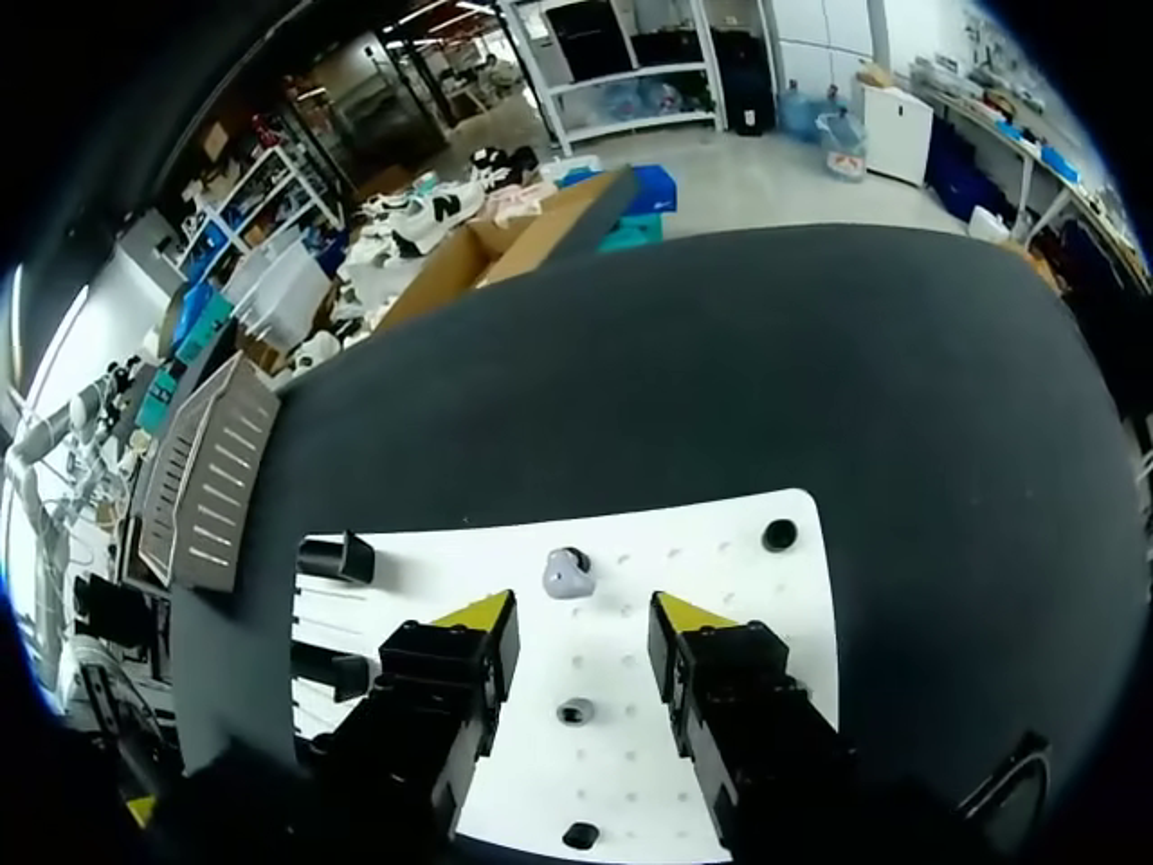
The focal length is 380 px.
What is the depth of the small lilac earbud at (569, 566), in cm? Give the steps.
True span ≈ 1.7 cm
Opposite edges: (569, 548), (569, 599)
Span in pixels = 599 - 548 = 51 px
Distance from the camera = focal length × true span / span in pixels = 380 × 1.7 / 51 = 12.7 cm
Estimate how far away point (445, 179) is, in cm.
254.2
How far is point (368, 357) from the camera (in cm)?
28.3
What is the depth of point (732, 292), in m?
0.198
